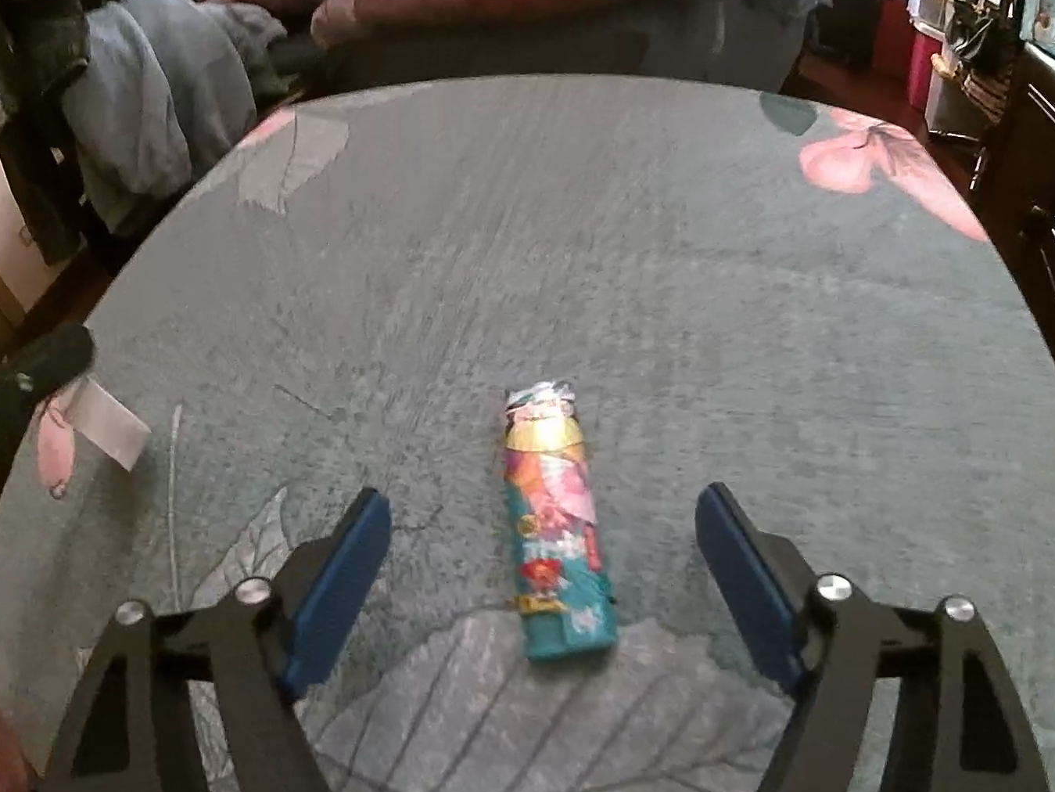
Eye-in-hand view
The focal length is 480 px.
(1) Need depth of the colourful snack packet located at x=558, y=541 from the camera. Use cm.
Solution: Around 11.5 cm.
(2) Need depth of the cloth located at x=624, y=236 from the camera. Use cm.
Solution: Around 19.9 cm.
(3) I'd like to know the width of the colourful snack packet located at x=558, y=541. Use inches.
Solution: Around 0.9 in.
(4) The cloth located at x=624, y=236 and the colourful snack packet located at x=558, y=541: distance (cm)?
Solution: Around 13.3 cm.
